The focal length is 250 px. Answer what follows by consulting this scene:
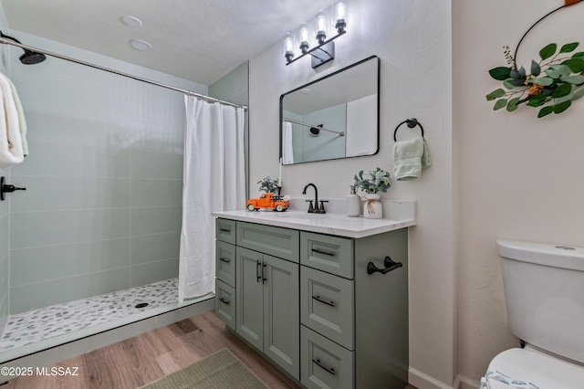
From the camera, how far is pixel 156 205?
2748mm

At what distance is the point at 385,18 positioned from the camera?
4.94 ft

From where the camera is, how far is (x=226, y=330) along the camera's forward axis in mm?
1912

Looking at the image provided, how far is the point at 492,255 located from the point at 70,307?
3.09 m

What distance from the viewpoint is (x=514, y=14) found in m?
1.15

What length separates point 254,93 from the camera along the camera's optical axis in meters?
2.48

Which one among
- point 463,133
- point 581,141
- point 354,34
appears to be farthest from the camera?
point 354,34

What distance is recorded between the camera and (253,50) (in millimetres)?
2346

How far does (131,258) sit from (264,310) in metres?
1.85

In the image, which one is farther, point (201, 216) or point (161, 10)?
point (201, 216)

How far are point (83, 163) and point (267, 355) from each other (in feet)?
7.67

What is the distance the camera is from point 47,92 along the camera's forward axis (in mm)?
2164

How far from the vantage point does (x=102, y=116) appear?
243cm

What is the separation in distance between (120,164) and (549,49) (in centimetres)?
316

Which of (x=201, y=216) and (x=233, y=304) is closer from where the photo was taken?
(x=233, y=304)

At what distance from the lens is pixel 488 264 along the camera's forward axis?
123 centimetres

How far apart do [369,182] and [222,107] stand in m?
1.69

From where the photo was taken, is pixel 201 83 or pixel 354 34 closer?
pixel 354 34

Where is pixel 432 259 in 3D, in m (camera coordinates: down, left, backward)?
(0.34, -0.73, -1.31)

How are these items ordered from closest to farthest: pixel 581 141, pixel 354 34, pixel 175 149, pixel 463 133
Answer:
pixel 581 141
pixel 463 133
pixel 354 34
pixel 175 149

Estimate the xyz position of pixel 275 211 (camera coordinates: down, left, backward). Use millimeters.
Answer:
(131, 131, -1964)

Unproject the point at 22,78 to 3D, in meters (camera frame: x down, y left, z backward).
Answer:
(-0.95, 2.20, -2.06)

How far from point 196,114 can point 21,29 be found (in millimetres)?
1453
